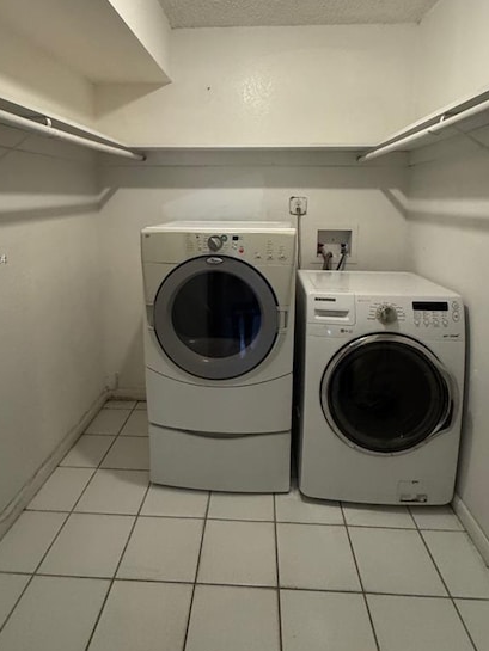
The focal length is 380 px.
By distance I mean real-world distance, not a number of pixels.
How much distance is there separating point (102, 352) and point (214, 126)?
160cm

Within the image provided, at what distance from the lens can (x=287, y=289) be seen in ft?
5.18

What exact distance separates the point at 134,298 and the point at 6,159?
1161 millimetres

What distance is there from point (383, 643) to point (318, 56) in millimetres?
2534

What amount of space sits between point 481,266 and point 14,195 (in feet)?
6.18

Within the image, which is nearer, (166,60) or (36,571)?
(36,571)

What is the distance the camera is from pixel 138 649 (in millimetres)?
1275

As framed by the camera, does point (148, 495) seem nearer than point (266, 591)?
No

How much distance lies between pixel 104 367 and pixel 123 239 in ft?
2.79

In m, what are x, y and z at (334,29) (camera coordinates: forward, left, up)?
(1.89, -0.51, 1.69)

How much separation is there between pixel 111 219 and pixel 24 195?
0.78m

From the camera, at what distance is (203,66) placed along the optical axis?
6.47 ft

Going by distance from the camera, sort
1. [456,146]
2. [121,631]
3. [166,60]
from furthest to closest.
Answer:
[166,60], [456,146], [121,631]

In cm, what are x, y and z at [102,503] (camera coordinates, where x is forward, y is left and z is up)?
(179, 62, -74)

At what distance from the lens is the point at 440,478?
5.73 ft

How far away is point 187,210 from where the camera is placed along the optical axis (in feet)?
7.39

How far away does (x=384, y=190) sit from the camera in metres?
2.19

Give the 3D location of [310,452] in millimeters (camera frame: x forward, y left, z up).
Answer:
(1758, -277, -510)

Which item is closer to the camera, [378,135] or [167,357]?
[167,357]

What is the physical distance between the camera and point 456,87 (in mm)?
1573

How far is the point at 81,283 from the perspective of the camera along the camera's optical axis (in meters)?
2.12

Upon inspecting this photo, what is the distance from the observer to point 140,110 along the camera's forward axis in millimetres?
2066

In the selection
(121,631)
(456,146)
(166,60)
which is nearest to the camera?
(121,631)
